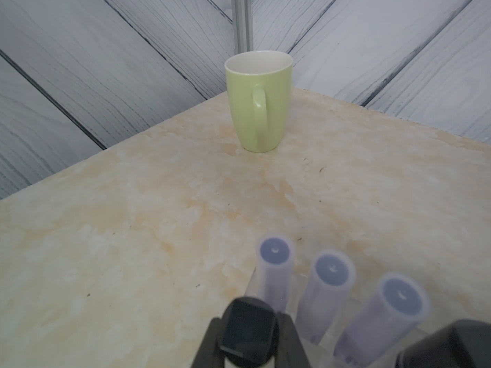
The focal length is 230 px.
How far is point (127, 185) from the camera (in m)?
0.29
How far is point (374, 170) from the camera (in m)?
0.28
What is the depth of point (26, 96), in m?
0.30
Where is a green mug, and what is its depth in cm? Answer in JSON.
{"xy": [262, 91], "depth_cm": 24.4}
